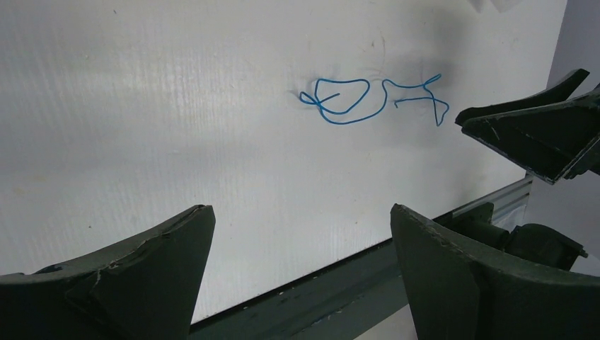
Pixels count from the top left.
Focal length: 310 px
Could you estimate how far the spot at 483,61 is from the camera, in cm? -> about 43.1 cm
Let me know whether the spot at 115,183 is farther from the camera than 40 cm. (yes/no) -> no
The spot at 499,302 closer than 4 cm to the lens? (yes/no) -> no
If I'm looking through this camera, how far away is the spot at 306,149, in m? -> about 0.287 m
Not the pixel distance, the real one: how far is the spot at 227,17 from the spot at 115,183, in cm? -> about 13.9 cm
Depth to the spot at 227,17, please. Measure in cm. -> about 21.7 cm
